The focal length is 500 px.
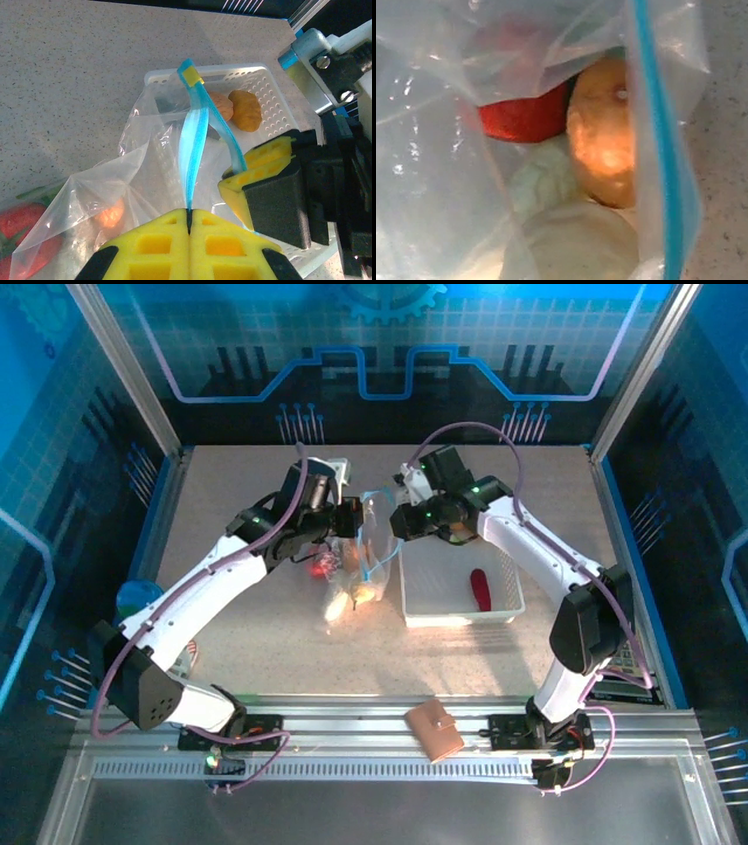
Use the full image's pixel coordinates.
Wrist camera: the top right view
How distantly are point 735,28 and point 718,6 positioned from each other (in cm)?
1.9

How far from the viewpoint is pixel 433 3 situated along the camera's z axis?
1.329 ft

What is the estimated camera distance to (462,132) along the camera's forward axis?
36.3 cm

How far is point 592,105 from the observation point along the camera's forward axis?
9.22 inches

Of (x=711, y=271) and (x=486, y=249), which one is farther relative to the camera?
(x=486, y=249)

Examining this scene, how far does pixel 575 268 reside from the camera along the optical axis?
221mm

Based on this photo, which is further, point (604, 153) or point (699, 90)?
point (699, 90)

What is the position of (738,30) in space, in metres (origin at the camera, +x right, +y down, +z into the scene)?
(0.102, -0.064, 0.276)

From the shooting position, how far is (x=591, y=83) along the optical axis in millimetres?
241

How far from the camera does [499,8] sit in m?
0.371

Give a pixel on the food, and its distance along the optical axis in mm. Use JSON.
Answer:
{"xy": [603, 141], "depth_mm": 231}

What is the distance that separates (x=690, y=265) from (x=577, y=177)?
8.6 centimetres

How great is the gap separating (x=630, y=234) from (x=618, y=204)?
16 millimetres

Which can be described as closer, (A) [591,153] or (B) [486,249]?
(A) [591,153]

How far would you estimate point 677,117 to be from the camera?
0.287m

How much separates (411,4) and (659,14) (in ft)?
0.709

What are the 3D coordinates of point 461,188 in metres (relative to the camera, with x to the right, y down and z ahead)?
(-0.069, 0.034, 0.360)

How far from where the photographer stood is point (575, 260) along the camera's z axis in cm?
22.4
